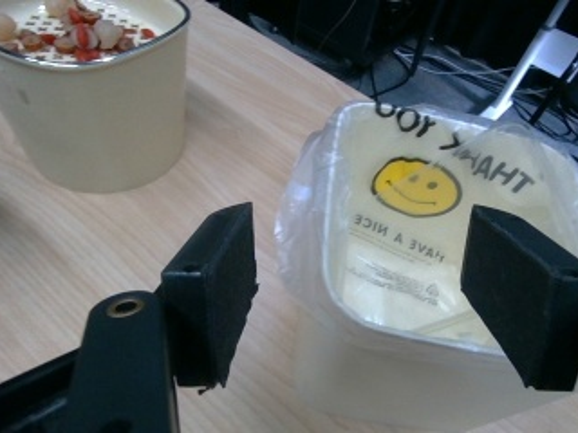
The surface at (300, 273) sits 190 millimetres from the camera.
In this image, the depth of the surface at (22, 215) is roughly 331 millimetres.
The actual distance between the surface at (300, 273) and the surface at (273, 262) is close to 143 millimetres.
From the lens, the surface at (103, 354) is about 56 millimetres away.
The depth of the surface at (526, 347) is 69 millimetres.
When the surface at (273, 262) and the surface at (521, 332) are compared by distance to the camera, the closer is the surface at (521, 332).
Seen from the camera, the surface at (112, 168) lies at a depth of 336 millimetres.
